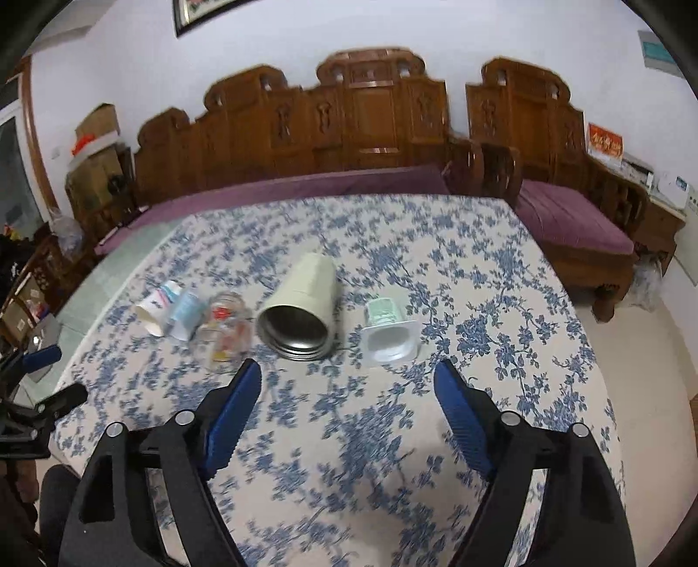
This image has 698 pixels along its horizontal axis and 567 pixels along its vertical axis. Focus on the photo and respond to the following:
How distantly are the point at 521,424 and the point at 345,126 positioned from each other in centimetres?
136.0

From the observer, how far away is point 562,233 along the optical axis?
646mm

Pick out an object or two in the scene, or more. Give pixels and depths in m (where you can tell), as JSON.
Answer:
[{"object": "purple cushion", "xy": [572, 222], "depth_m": 0.661}, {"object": "carved wooden bench", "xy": [371, 122], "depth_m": 1.089}, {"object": "yogurt cup", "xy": [388, 333], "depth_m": 0.304}, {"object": "steel cup", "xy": [301, 312]}]

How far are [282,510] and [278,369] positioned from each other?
6.79 inches

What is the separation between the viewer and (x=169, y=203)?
141.5 cm

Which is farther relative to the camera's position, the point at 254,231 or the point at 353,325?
the point at 254,231

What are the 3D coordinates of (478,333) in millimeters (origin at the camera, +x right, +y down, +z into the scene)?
(173, 51, 321)

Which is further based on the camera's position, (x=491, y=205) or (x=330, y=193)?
(x=330, y=193)

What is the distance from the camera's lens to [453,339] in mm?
320

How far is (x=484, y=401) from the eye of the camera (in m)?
0.083

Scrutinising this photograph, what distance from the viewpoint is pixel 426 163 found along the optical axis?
3.719 ft

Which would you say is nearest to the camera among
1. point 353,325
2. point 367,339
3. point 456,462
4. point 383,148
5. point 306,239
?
point 456,462

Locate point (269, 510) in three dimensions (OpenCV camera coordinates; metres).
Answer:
(-0.075, 0.210, 0.191)

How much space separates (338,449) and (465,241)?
426mm

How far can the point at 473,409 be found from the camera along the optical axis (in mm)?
80

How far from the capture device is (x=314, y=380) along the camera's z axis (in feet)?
0.990

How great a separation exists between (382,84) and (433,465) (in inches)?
54.85

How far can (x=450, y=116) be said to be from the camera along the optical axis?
40.78 inches
